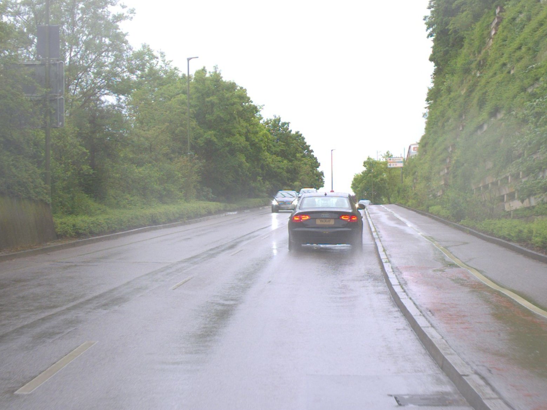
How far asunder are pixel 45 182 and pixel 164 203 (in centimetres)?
1797

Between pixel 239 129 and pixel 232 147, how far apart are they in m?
1.92

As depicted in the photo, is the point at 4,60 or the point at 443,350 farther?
the point at 4,60

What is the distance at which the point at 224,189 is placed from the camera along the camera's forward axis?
73305 millimetres

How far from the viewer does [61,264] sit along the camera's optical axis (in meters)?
22.7

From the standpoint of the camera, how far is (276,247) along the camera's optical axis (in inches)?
1089

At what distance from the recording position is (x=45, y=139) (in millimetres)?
32512

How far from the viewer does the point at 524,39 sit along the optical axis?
45432 millimetres

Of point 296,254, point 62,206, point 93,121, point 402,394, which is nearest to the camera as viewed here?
point 402,394

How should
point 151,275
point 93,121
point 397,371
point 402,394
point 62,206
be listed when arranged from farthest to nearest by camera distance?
1. point 93,121
2. point 62,206
3. point 151,275
4. point 397,371
5. point 402,394

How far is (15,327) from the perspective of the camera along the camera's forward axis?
12892 millimetres

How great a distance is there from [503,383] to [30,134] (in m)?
22.6

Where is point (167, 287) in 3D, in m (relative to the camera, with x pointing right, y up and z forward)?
(-1.60, -1.24, 18.16)

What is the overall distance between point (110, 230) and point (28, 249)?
9.54 m

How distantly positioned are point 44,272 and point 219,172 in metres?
51.2

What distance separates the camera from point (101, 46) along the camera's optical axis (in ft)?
125

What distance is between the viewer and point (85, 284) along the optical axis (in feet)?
60.4

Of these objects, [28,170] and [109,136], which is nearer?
[28,170]

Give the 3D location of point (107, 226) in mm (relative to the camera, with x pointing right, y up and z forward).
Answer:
(-4823, -627, 34970)

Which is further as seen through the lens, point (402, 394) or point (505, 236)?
point (505, 236)

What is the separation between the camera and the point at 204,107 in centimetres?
7029

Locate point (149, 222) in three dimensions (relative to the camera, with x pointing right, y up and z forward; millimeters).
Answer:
(-4241, -600, 41174)

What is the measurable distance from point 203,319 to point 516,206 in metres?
24.0
